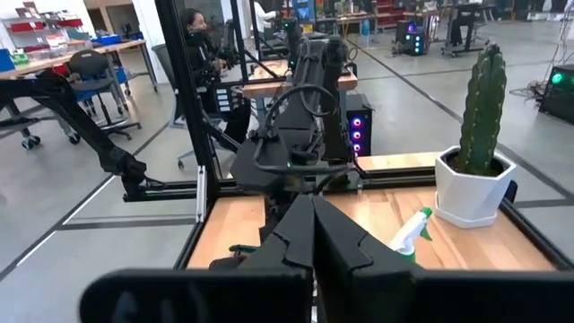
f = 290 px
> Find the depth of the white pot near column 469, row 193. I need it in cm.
58.4 centimetres
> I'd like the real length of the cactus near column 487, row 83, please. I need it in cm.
24.7 centimetres
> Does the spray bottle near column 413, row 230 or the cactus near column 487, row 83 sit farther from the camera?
the cactus
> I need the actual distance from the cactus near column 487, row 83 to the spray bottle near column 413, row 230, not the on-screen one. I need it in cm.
30.9 centimetres
